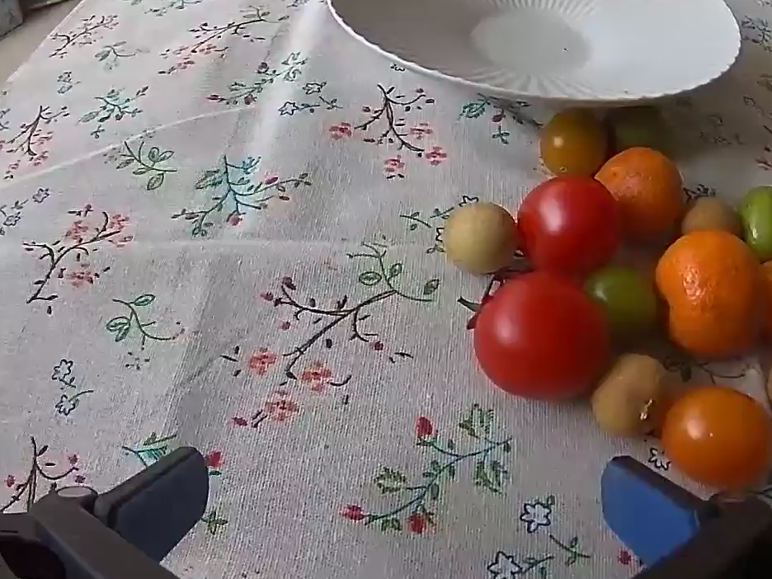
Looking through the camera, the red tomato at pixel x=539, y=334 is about 0.17 m away.
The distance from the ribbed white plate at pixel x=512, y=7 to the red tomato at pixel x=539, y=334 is 0.24 m.
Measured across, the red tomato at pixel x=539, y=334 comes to 0.04 m.
